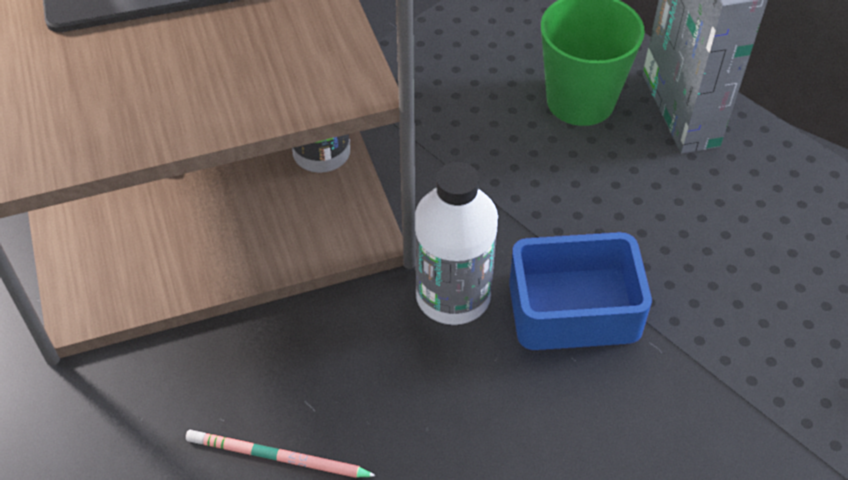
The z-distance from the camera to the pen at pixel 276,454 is 77.7 centimetres.
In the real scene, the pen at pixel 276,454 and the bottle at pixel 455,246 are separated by 19.8 centimetres, point to point.
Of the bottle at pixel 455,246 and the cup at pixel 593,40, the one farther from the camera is the cup.
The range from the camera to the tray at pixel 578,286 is 87.1 centimetres.
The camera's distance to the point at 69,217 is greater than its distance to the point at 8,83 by 14.5 centimetres.
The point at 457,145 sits 96.9 centimetres from the camera.
